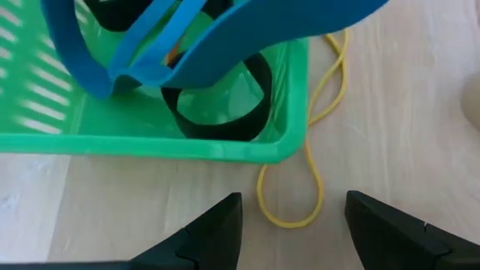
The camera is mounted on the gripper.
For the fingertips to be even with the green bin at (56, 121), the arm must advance 14 mm.
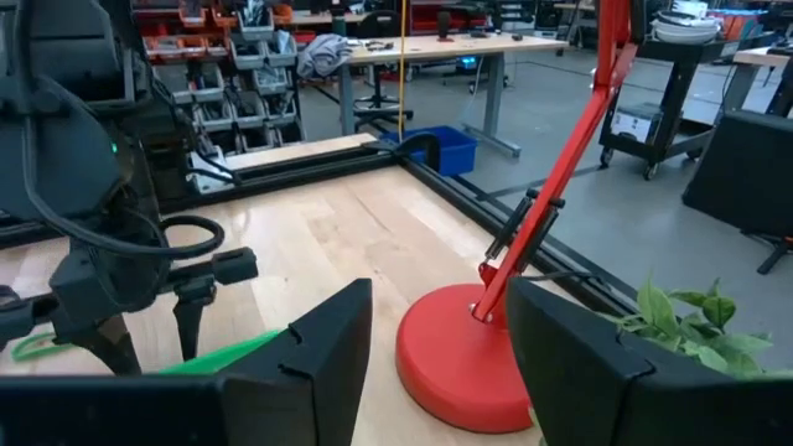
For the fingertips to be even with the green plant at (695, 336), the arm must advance 53 mm.
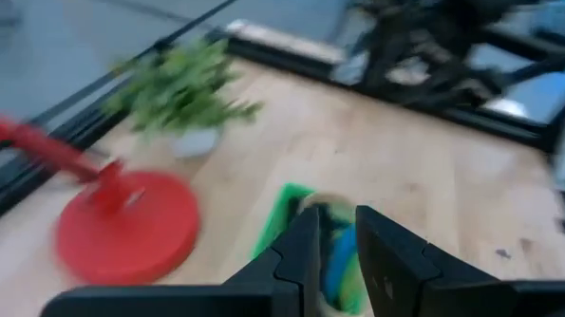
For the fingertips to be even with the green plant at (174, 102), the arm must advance 251 mm.
